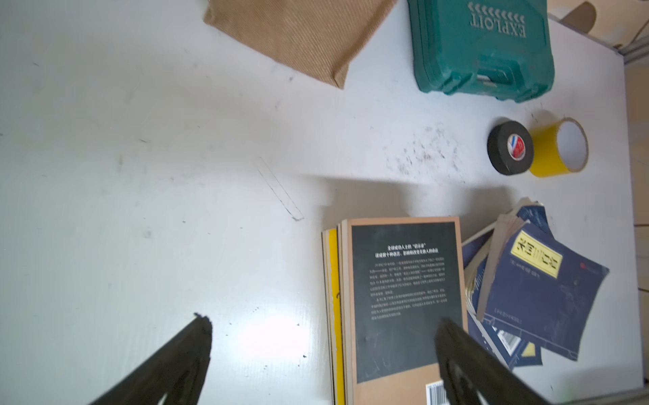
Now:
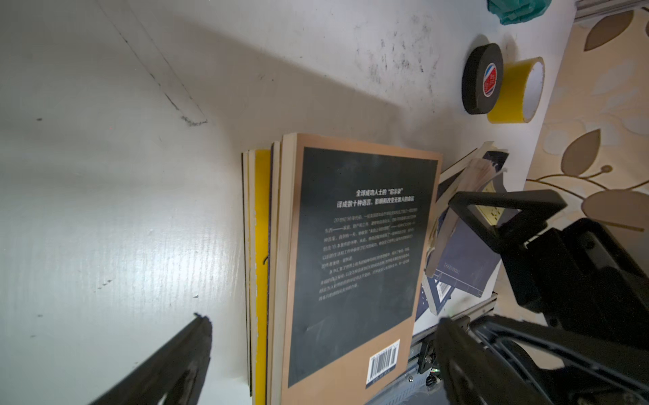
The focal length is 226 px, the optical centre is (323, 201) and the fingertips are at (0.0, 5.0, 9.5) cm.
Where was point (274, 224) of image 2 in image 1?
[341, 269]
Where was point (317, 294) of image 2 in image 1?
[370, 314]
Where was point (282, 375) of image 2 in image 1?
[352, 370]
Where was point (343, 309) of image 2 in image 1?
[392, 331]
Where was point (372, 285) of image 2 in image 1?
[414, 317]
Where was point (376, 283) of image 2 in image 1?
[417, 316]
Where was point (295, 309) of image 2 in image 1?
[356, 321]
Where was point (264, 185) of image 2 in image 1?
[335, 248]
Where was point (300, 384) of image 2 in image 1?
[367, 384]
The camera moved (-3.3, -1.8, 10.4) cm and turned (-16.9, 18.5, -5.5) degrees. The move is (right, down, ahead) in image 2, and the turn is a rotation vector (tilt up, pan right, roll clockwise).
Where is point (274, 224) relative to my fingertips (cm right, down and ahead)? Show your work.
In image 1: (341, 269)
Lens distortion: small, but non-square pixels can throw off triangulation
Estimated depth ≈ 13.7 cm
Right of the camera = (x - centre x) · depth / focal length = (274 - 323) · 13.7 / 226 = -3.0 cm
Down from the camera = (y - centre y) · depth / focal length = (224 - 201) · 13.7 / 226 = 1.4 cm
From the fingertips = (right, down, depth) - fingertips = (-3.0, 1.4, 13.7) - (0.0, 5.0, 9.5) = (-3.0, -3.6, 4.2) cm
If I closed now, would that point be between the fingertips? no
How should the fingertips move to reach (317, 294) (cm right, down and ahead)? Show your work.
In image 1: (370, 314)
Lens distortion: small
With the camera's turn undone = (370, 314) rotated by (16.9, -18.5, 5.5) degrees = (288, 239)
Disparity in y = 239 - 294 = -55 px
Pixels from centre = 239 - 201 = 38 px
Depth = (focal length · move down - pixels from centre · move ahead) / disparity = (226 · (-1.8) - 38 · 10.4) / (-55) = (-406.8 - 395.2) / (-55) = -802 / (-55) = 14.6 cm
Right of the camera ≈ -0.4 cm
Down from the camera ≈ 5.6 cm
From the fingertips = (right, down, depth) - fingertips = (-0.4, 5.6, 14.6) - (0.0, 5.0, 9.5) = (-0.4, 0.6, 5.1) cm
If I closed now, would that point be between the fingertips? no
